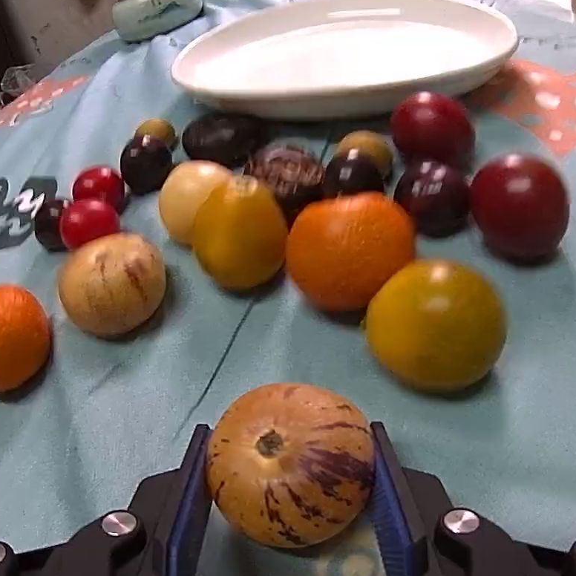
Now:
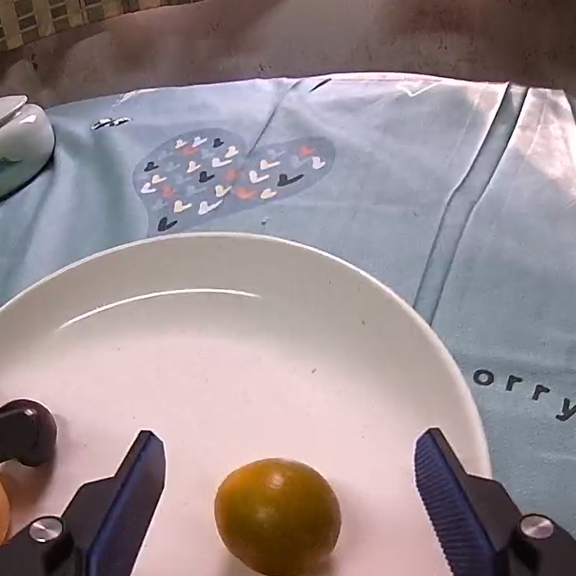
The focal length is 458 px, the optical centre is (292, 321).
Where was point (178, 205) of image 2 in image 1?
hidden
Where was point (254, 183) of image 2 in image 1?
hidden
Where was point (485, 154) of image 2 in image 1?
out of view
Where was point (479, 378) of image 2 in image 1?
hidden
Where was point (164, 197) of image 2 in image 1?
hidden
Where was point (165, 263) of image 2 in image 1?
[335, 5]
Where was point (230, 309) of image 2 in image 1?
[375, 19]
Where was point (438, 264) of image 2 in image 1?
hidden
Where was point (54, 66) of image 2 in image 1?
out of view
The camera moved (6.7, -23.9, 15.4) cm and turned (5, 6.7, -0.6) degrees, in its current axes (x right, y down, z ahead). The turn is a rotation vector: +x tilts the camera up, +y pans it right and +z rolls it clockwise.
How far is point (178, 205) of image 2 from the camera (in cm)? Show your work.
In image 1: hidden, so can't triangulate
Depth by eye ≈ 32.3 cm
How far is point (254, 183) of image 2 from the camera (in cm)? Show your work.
In image 1: hidden, so can't triangulate
Depth by eye ≈ 32.9 cm
